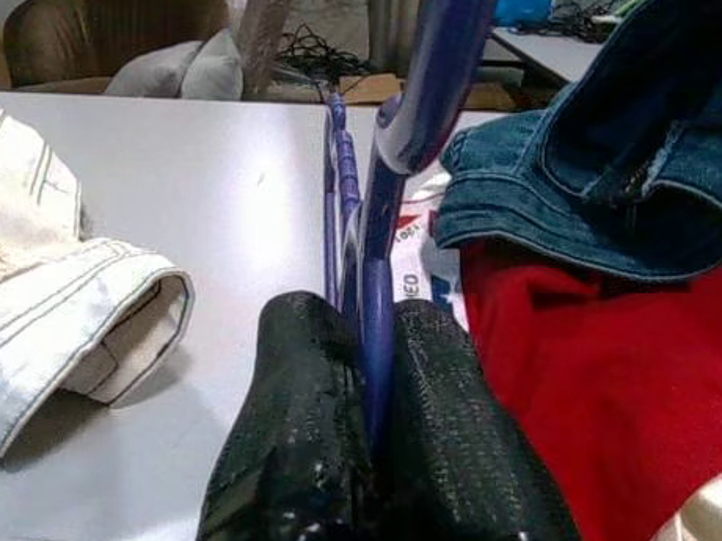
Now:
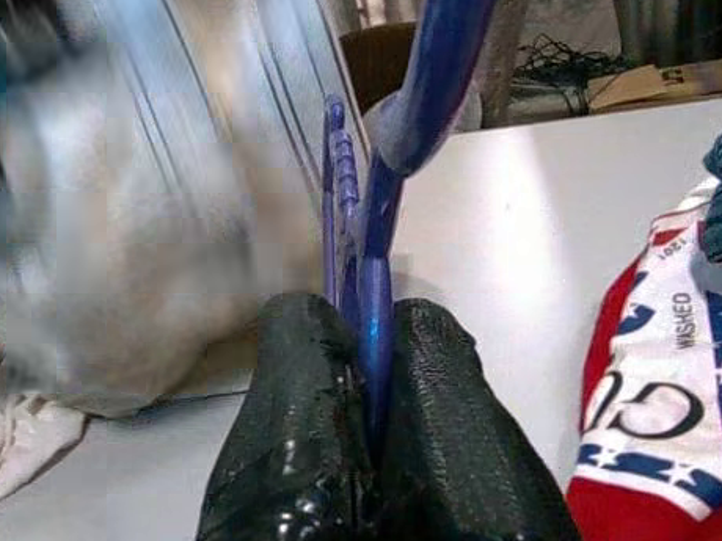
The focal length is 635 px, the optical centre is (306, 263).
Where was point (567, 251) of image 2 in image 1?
[313, 228]
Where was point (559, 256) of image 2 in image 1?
[306, 231]
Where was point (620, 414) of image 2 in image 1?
hidden
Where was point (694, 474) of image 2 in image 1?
hidden
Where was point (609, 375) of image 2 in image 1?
hidden
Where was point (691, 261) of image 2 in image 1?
[421, 245]
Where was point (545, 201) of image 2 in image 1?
[297, 178]
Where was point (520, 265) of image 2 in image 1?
[269, 237]
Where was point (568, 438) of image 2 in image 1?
hidden
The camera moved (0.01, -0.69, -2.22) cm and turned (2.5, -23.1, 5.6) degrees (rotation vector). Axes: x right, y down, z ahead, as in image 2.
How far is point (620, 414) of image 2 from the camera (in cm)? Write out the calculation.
Match in image 1: hidden, so can't triangulate
Depth by eye ≈ 26.9 cm
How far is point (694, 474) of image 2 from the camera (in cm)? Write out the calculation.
Match in image 1: hidden, so can't triangulate
Depth by eye ≈ 23.0 cm
